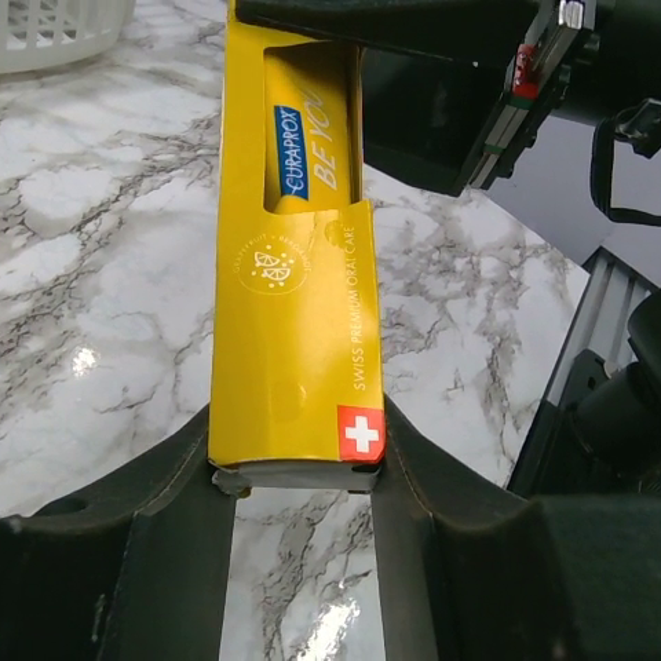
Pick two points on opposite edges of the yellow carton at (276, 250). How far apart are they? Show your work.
Actual span ≈ 3.5 cm
Edges: (218, 248), (374, 254)
Span in the image = √((374 - 218)² + (254 - 248)²) = 156 px
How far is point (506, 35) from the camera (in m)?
0.14
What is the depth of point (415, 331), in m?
0.40
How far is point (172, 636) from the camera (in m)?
0.08
